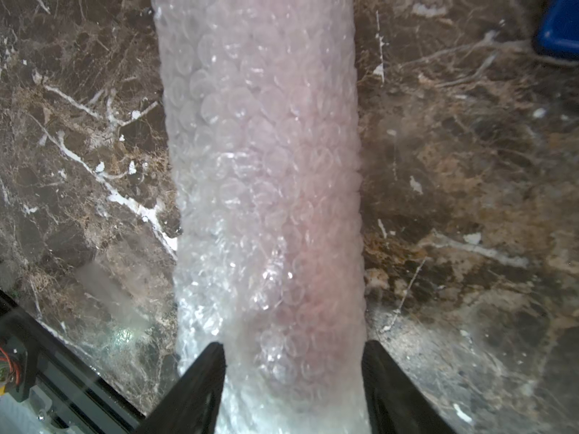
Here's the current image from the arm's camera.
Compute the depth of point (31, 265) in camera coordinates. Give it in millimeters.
Estimated at 266 mm.

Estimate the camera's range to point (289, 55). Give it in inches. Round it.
It's roughly 3 in from the lens.

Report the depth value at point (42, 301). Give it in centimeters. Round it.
Roughly 26 cm from the viewpoint.

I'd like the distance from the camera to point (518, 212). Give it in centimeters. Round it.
Depth: 11 cm.

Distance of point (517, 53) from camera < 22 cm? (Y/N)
Y

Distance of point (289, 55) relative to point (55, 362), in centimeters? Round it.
Straight line: 36 cm.

